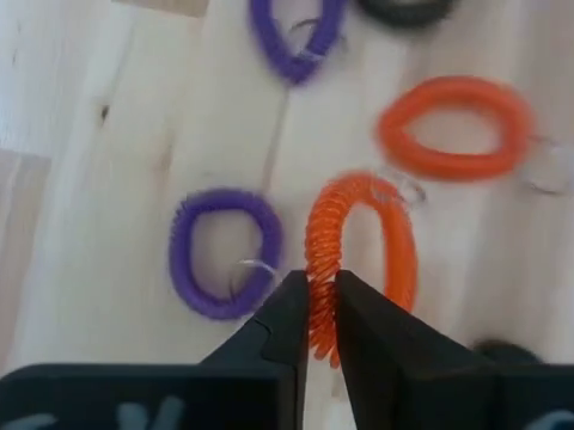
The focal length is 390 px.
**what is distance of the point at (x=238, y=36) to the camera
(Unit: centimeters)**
It's about 16.8 cm away.

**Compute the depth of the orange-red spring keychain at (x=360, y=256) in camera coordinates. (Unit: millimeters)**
About 161 mm from the camera.

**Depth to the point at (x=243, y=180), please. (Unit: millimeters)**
165 mm or so.

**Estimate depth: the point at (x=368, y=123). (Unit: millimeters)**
It's 164 mm away.

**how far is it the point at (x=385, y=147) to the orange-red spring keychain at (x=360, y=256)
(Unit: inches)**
Just about 1.8 in.

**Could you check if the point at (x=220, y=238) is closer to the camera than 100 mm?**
No.

